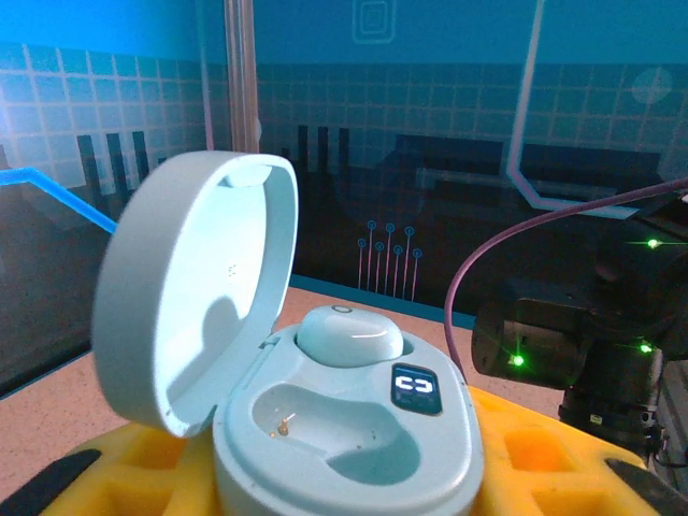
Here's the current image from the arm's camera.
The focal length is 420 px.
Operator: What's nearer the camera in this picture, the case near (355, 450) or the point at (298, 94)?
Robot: case near (355, 450)
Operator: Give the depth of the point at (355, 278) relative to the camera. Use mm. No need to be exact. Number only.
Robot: 835
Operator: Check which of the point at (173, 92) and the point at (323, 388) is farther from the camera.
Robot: point at (173, 92)
